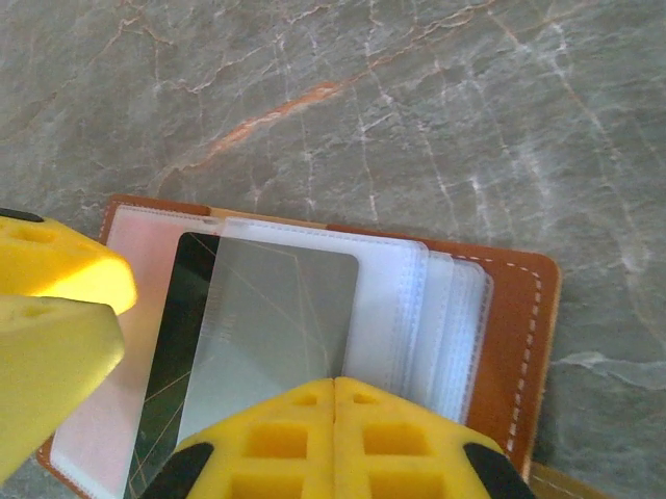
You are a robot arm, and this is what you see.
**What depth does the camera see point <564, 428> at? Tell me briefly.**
Roughly 80 millimetres from the viewpoint.

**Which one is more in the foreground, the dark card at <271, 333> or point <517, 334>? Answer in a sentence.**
Point <517, 334> is nearer.

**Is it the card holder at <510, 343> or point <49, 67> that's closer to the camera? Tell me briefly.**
The card holder at <510, 343>, by the look of it.

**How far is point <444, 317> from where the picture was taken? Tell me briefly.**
87 millimetres from the camera.

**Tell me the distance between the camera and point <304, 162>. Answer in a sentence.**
That's 124 millimetres.

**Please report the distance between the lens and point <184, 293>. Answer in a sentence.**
It's 118 millimetres away.

